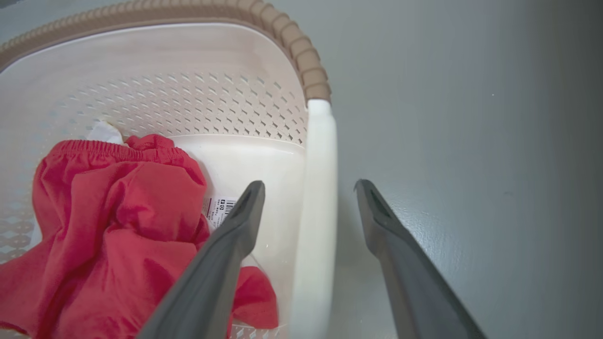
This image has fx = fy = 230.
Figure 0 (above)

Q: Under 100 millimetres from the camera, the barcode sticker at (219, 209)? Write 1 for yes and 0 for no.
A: 0
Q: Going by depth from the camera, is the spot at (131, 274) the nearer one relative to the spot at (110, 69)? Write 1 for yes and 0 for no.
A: 1
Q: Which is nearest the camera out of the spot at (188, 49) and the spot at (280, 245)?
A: spot at (188, 49)
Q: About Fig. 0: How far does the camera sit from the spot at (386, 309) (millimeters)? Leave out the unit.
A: 184
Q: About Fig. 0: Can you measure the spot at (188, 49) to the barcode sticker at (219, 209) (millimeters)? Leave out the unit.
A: 142
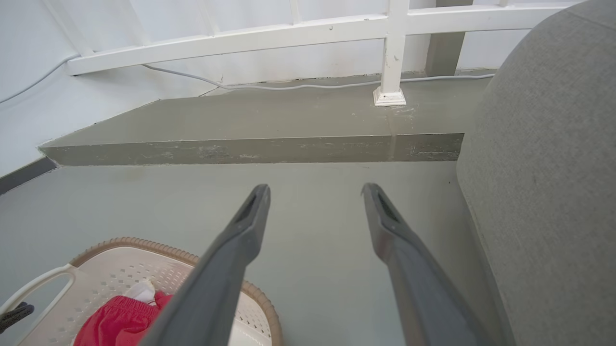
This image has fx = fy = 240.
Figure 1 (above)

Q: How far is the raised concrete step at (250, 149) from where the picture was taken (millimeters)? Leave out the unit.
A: 562
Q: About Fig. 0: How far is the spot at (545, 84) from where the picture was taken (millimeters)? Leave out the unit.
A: 189
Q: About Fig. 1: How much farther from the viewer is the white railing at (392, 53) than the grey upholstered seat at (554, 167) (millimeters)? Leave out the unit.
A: 332
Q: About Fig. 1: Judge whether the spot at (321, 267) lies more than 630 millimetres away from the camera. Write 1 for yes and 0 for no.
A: 0
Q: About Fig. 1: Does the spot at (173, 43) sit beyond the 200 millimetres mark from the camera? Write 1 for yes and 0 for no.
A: 1
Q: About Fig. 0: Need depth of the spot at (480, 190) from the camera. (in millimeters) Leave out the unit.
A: 185
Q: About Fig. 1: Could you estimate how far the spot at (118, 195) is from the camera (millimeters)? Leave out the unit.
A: 582
